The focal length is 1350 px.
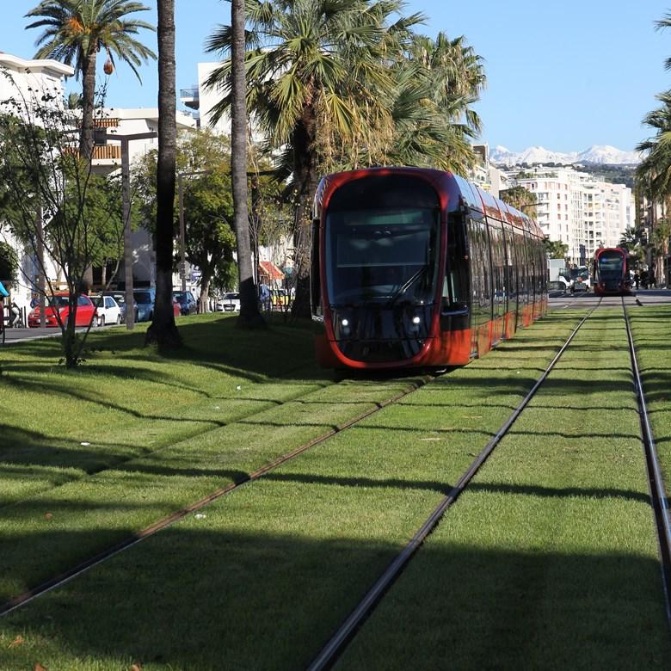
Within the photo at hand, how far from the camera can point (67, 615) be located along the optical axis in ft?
23.3

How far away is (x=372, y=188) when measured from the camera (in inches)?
881

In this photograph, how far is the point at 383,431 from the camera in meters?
15.1

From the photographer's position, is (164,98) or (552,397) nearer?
(552,397)

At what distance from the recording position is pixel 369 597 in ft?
24.0

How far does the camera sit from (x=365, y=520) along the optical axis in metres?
9.53

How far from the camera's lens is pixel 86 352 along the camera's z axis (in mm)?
24188

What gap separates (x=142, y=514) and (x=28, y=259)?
61.9 meters

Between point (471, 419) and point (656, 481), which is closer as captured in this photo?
point (656, 481)

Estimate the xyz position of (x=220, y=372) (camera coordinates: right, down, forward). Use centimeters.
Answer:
(-200, 64, 2344)

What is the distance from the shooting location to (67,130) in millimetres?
24453

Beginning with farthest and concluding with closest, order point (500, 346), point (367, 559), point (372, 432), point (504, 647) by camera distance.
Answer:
point (500, 346) > point (372, 432) > point (367, 559) > point (504, 647)

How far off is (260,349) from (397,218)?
260 inches

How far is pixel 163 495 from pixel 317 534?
2.28m

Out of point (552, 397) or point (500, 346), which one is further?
point (500, 346)

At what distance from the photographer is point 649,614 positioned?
6.85m

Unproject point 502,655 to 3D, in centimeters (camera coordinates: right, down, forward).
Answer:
(77, 147, 621)

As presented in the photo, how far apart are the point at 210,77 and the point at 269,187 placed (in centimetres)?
1645

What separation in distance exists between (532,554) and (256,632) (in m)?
2.36

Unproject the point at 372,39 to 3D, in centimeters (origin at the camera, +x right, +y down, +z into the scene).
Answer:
(96, -780, 3550)

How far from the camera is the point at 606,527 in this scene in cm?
906

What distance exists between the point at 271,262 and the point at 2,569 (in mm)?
45052

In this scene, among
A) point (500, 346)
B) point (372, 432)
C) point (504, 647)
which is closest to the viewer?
point (504, 647)
